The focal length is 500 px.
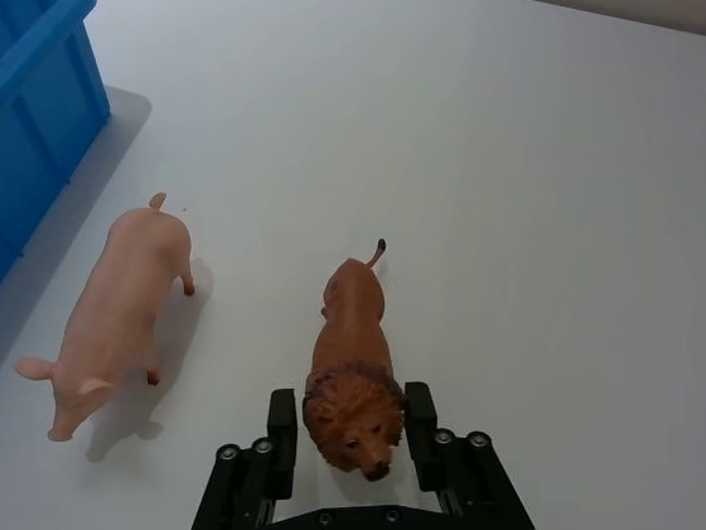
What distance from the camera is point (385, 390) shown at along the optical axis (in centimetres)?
15.7

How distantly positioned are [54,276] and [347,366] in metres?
0.151

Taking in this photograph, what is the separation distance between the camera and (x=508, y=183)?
29.2 cm

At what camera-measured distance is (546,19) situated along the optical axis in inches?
15.69

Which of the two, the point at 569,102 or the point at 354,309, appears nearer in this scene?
the point at 354,309

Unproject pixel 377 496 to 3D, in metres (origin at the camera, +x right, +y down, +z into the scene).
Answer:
(0.009, 0.089, 0.188)

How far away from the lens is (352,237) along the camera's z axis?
256mm

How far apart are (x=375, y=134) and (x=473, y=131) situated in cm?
6.3

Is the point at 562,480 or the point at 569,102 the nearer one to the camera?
the point at 562,480

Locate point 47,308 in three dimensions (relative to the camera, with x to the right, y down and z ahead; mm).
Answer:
(-135, 19, 213)

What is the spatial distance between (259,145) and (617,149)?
224 millimetres

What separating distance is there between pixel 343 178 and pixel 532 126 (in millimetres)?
135

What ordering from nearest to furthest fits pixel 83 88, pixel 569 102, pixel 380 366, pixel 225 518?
pixel 225 518 → pixel 380 366 → pixel 83 88 → pixel 569 102

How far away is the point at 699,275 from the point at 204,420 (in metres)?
0.262

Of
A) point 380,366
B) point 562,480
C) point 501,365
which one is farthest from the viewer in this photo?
point 501,365

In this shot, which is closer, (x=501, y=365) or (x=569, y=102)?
(x=501, y=365)

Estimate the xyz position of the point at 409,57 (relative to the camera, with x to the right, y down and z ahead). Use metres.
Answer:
(0.039, -0.144, 0.349)

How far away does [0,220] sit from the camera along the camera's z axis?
206 millimetres

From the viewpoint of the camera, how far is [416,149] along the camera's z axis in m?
0.299

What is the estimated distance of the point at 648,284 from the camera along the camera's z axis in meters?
0.263

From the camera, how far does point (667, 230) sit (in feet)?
0.941

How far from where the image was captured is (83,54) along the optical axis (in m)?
0.238

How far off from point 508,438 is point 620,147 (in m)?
0.215
